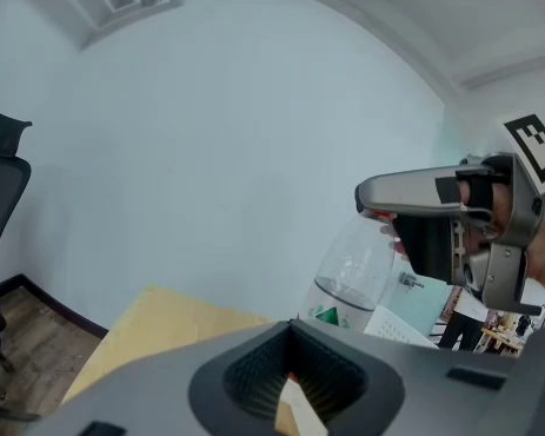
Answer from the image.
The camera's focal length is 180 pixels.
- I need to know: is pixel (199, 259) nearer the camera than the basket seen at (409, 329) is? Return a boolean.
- false
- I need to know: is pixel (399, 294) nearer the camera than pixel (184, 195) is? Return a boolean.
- false
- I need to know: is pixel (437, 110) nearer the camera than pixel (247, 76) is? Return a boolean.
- false
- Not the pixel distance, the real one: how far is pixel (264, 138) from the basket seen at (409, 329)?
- 0.889m
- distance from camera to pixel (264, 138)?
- 0.817m
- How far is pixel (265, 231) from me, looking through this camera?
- 0.851m
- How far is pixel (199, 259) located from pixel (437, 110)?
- 2.047m
